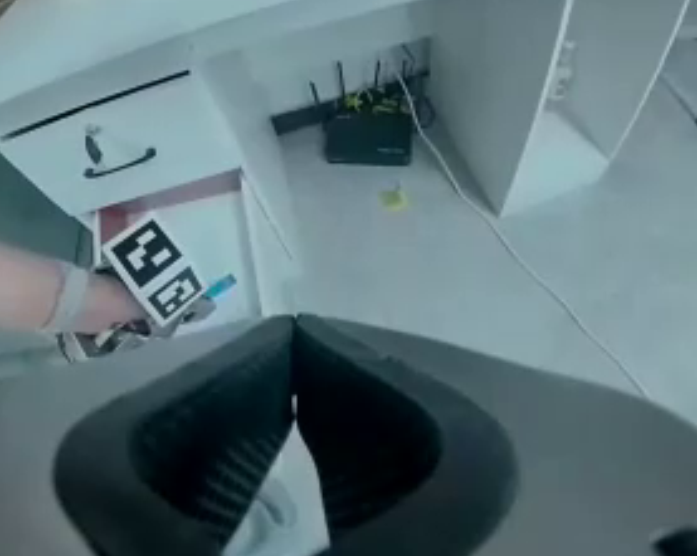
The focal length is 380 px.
1. Can you tell how far the drawer at (x=177, y=212) is from the camera (centimeters)?
Approximately 68.8 cm
2. What's the camera's distance to the surface at (x=197, y=237) (centimeters)?
Approximately 68.8 cm
3. how much behind the surface at (x=255, y=129) is the surface at (x=554, y=333)
I need it in centimeters.
Approximately 14.1 cm
4. Can you tell how far the surface at (x=184, y=129) is from the camera (centimeters)?
Approximately 43.9 cm
